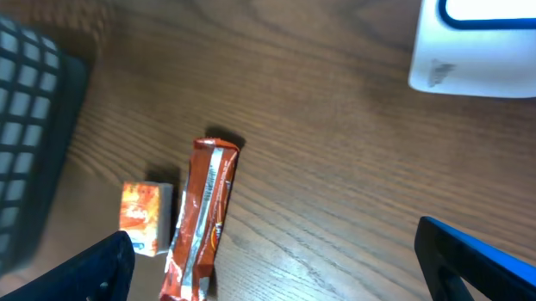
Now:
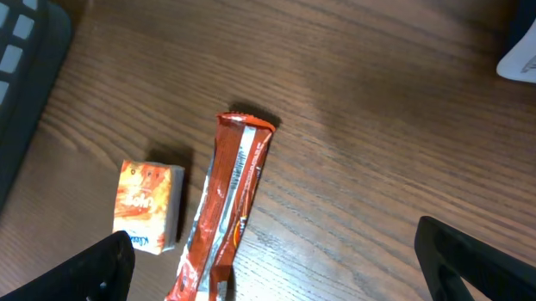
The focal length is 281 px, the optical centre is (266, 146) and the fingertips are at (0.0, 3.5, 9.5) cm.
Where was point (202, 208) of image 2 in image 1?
[182, 217]
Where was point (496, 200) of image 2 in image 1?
[421, 199]
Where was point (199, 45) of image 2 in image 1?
[181, 81]
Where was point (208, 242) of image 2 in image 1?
[187, 245]
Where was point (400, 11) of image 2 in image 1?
[335, 40]
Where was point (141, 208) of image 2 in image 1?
[138, 219]
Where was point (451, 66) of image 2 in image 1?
[379, 83]
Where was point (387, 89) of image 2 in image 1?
[328, 108]
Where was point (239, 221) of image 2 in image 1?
[215, 227]
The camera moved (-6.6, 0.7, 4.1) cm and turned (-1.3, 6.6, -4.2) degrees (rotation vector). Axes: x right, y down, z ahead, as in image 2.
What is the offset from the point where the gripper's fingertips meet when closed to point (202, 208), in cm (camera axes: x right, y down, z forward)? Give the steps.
Match in image 1: (182, 217)
Lens distortion: small
With the camera's turn undone = (182, 217) rotated by (1.3, -6.6, 4.2) degrees = (141, 205)
Disparity in x = 141 - 202 = -61 px
Pixels from centre = 141 - 266 = -125 px
Depth = (focal length * move right - pixels from centre * move ahead) / disparity = (281 * (-6.6) - (-125) * 4.1) / (-61) = (-1854.6 - (-512.5)) / (-61) = -1342.1 / (-61) = 22.0 cm
Right of the camera = (x - centre x) * depth / focal length = (202 - 266) * 22.0 / 281 = -5.0 cm
Down from the camera = (y - centre y) * depth / focal length = (208 - 146) * 22.0 / 281 = 4.9 cm
Offset = (right, down, depth) - fingertips = (-5.0, 4.9, 22.0) - (0.0, 3.5, 9.5) = (-5.0, 1.4, 12.5) cm
Between the fingers? no
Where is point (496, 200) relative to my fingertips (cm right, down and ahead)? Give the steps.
Match in image 1: (421, 199)
Lens distortion: small
With the camera's turn undone = (421, 199) rotated by (1.3, -6.6, 4.2) degrees = (377, 199)
Disparity in x = 377 - 496 = -119 px
Pixels from centre = 377 - 266 = 111 px
Depth = (focal length * move right - pixels from centre * move ahead) / disparity = (281 * (-6.6) - 111 * 4.1) / (-119) = (-1854.6 - 455.1) / (-119) = -2309.7 / (-119) = 19.4 cm
Right of the camera ≈ 16.2 cm
Down from the camera ≈ 3.8 cm
Offset = (right, down, depth) - fingertips = (16.2, 3.8, 19.4) - (0.0, 3.5, 9.5) = (16.2, 0.3, 9.9) cm
Between the fingers? no
